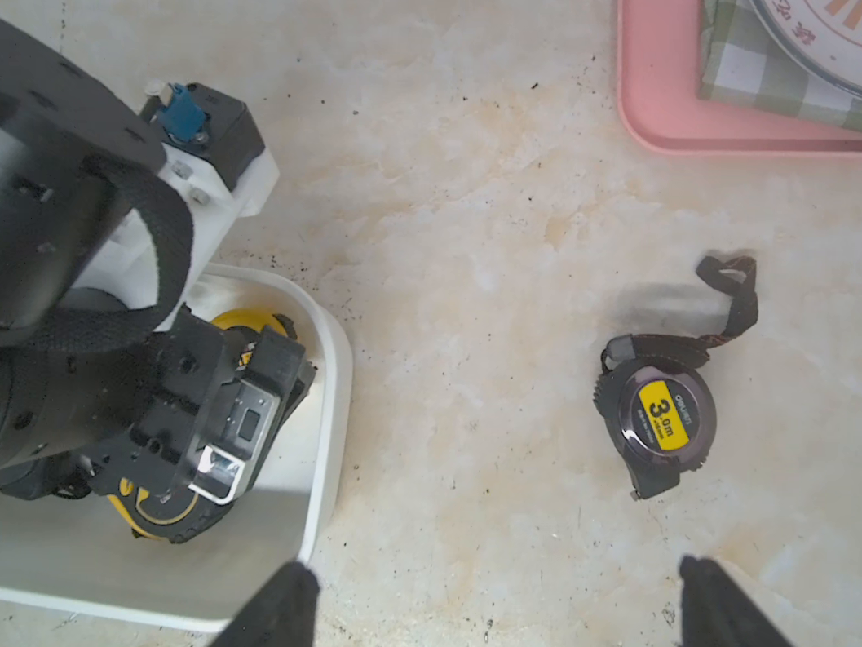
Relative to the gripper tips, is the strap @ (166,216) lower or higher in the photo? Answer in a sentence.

The strap @ (166,216) is higher in the photo.

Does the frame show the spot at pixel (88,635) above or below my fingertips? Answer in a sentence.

In the frame, the spot at pixel (88,635) is below the fingertips.

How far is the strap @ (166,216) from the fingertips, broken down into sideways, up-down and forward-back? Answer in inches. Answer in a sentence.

Your fingertips get to the strap @ (166,216) if you move the hand 3.5 inches left, 1.3 inches up and 2.8 inches forward.

